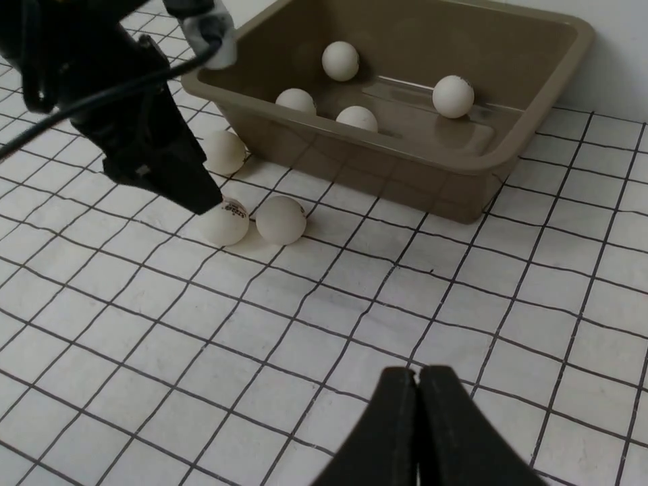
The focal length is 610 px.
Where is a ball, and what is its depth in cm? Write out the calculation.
Location: (453, 90)
Edge pixels: (443, 116), (462, 78)
Size in the image = √((462 − 443)² + (116 − 78)²) = 42 px
Real size ≈ 3.9 cm
Distance from the camera = focal length × real size / size in the image = 610 × 3.9 / 42 = 56.6 cm
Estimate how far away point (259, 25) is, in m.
0.597
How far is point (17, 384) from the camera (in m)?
0.448
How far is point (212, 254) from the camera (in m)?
0.519
